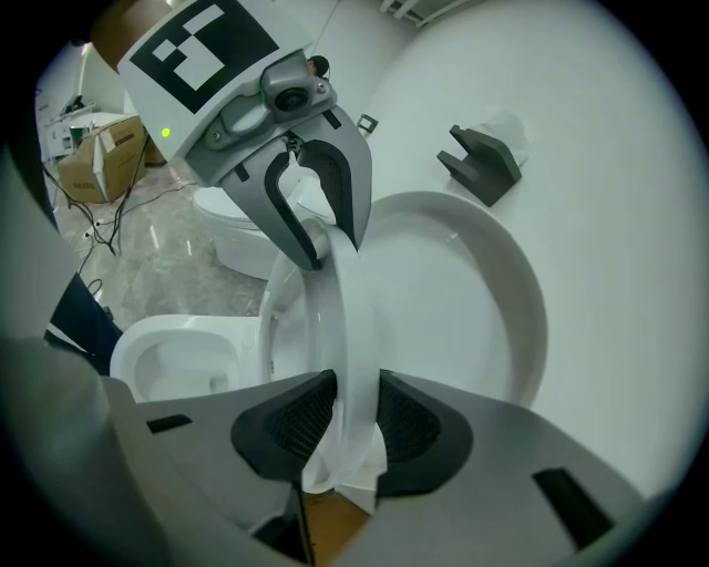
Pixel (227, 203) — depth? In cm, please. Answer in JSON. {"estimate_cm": 65}
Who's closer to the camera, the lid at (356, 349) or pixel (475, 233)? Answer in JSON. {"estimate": "lid at (356, 349)"}
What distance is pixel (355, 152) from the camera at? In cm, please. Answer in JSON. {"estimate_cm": 10}
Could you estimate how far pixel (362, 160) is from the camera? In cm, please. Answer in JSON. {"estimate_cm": 10}
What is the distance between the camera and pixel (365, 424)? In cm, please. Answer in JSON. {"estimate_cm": 8}
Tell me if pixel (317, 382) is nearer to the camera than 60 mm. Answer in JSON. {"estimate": false}
